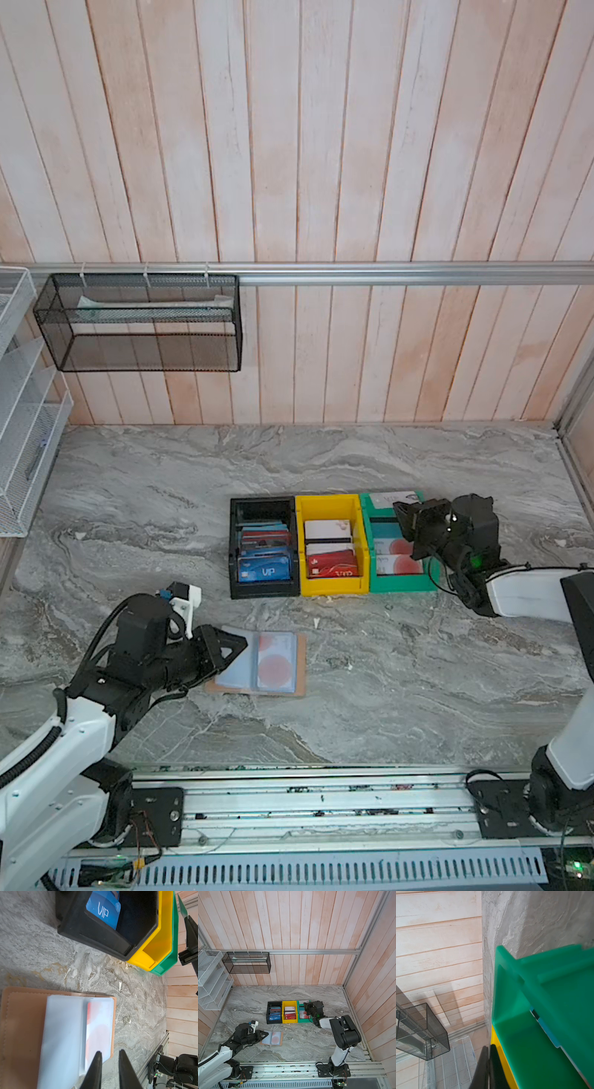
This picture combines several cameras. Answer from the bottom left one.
In order to align with the card holder seen at (24, 1028), should the arm translate left or right?
Left, no doubt.

does the tool need to go right to center on the blue VIP card seen at (102, 911)
No

Would a 9 in advance of the TCP along its approach vector fall short of the blue VIP card seen at (102, 911)?
No

